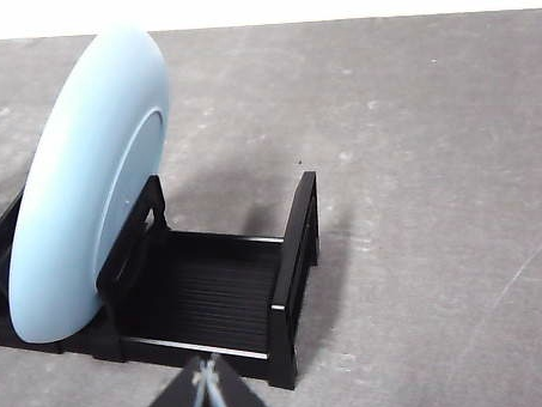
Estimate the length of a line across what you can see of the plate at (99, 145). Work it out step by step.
Real size ≈ 17.5 cm
Edge pixels: (22, 338), (148, 36)
Size in the image = sqrt((148 - 22)^2 + (338 - 36)^2) = 327 px
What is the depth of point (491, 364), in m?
0.318
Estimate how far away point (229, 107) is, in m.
0.566
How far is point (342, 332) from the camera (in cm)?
35.2
